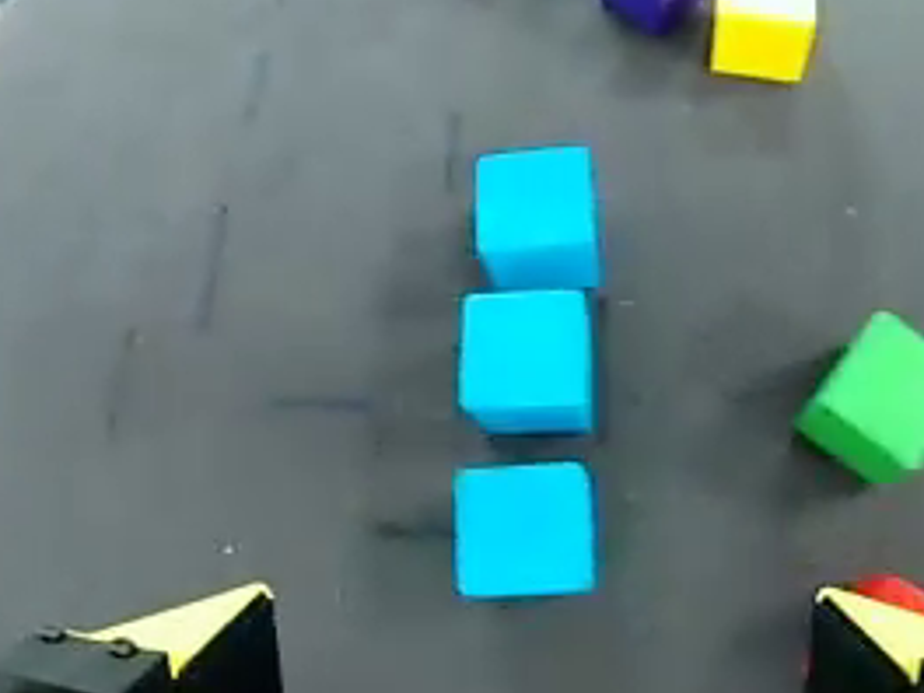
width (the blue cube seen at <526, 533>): 32mm
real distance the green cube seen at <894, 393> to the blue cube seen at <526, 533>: 95mm
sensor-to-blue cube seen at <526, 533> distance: 166mm
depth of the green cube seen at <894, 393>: 166mm
